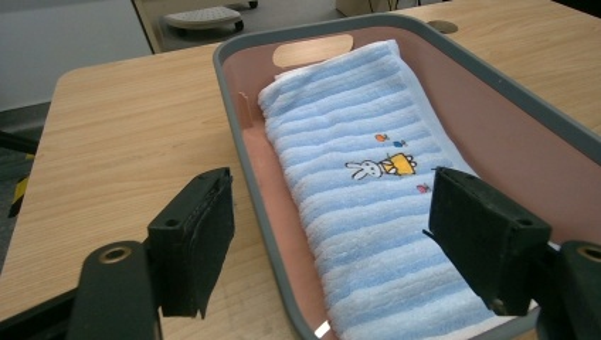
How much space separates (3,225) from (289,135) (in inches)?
44.09

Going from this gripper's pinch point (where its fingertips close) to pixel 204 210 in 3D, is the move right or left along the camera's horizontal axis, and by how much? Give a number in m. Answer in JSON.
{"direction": "left", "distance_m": 0.034}

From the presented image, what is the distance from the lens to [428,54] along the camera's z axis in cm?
27.7

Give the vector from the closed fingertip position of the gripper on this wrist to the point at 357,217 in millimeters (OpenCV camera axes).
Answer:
(30, 26, 102)

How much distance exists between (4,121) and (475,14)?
161.1 cm

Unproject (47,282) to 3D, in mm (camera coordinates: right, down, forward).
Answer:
(-178, 79, 214)

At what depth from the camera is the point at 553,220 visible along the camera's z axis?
0.201 meters

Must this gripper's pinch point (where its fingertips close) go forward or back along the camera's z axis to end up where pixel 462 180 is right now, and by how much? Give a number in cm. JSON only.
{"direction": "back", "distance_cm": 2.4}

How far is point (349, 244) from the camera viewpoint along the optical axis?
7.92 inches

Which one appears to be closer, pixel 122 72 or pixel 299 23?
pixel 122 72

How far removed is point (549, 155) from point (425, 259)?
4.07 inches

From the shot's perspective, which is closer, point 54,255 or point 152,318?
point 152,318

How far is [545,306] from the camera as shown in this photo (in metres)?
0.065

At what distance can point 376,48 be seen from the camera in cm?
29.3

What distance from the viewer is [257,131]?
0.311 metres

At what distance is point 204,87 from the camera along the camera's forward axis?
376 millimetres

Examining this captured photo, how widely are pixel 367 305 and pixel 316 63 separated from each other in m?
0.235

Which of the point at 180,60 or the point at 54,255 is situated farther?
the point at 180,60

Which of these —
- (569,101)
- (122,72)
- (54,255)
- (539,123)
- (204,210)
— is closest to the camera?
(204,210)

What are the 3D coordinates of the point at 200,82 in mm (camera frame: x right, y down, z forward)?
(-125, -109, 383)

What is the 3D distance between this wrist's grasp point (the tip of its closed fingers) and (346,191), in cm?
11.8

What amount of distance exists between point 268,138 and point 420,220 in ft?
0.494

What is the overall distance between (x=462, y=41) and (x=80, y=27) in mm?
1288

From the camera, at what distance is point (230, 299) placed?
20.3 cm

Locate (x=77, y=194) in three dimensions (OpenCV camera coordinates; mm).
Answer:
(-196, 21, 267)

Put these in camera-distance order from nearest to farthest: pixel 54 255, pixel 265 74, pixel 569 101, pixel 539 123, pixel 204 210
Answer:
pixel 204 210, pixel 539 123, pixel 54 255, pixel 265 74, pixel 569 101

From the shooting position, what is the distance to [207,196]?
0.266ft
